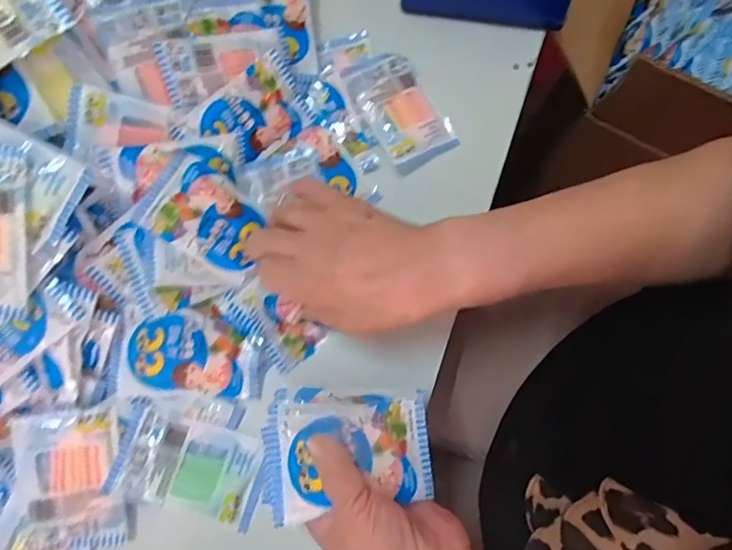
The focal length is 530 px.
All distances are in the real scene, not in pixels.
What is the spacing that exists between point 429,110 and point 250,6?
166 millimetres

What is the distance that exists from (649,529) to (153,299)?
33.3 cm

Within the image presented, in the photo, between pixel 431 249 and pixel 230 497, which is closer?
pixel 431 249

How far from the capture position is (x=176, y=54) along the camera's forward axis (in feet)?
1.26

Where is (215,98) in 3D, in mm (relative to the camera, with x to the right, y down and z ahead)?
(-112, -132, 400)

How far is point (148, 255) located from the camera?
383 mm

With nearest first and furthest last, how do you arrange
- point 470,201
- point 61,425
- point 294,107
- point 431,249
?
point 431,249
point 61,425
point 294,107
point 470,201

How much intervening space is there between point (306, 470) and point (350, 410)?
4.7cm

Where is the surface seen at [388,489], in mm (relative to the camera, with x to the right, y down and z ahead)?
(14, 137, 339)

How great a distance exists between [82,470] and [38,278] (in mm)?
138

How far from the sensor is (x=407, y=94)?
17.92 inches

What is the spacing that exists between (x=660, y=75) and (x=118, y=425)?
52.5 centimetres

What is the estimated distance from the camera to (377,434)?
13.69 inches

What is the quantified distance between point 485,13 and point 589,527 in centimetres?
41.6

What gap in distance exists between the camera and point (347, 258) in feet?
1.11

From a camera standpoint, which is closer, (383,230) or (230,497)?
(383,230)

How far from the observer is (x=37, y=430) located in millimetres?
369

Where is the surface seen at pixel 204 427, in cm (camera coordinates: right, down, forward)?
(-11.8, 11.2, 39.3)

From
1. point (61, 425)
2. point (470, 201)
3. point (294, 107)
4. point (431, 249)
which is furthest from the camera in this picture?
point (470, 201)

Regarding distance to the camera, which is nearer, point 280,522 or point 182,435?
point 280,522

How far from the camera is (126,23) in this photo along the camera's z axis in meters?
0.37

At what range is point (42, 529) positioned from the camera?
0.37 meters

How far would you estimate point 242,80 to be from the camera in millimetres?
404
